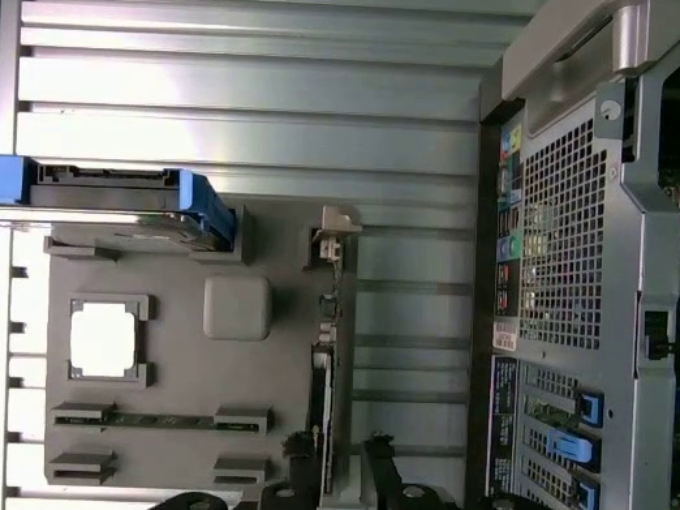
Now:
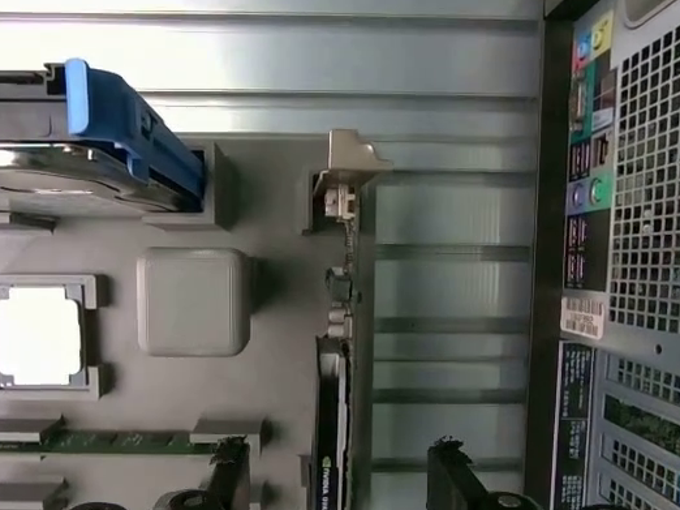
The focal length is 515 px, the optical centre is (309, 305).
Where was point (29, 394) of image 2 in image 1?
[92, 383]
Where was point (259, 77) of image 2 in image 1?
[273, 155]
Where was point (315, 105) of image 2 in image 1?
[315, 176]
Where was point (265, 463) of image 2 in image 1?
[269, 441]
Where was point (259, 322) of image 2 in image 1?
[270, 334]
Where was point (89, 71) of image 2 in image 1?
[193, 176]
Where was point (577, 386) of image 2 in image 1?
[506, 390]
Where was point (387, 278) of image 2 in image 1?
[365, 305]
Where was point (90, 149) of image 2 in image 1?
[183, 215]
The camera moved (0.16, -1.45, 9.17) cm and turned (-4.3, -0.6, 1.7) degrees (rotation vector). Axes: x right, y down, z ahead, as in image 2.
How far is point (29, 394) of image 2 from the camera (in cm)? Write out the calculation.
Match in image 1: (92, 383)
Lens distortion: small
Corrected for the turn = (92, 383) rotated by (4.3, 0.6, -1.7) degrees = (102, 350)
Disparity in x = 102 - 29 = 73 px
Pixels from centre = 102 - 309 = -207 px
Depth = (focal length * move right - pixels from centre * move ahead) / disparity = (515 * 0.16 - (-207) * 9.17) / 73 = (82.4 - (-1898.19)) / 73 = 1980.59 / 73 = 27.1 cm
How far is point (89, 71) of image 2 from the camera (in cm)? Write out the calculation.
Match in image 1: (193, 176)
Lens distortion: small
Corrected for the turn = (193, 176) rotated by (4.3, 0.6, -1.7) degrees = (192, 138)
Disparity in x = 192 - 89 = 103 px
Pixels from centre = 192 - 309 = -117 px
Depth = (focal length * move right - pixels from centre * move ahead) / disparity = (515 * 0.16 - (-117) * 9.17) / 103 = (82.4 - (-1072.89)) / 103 = 1155.29 / 103 = 11.2 cm
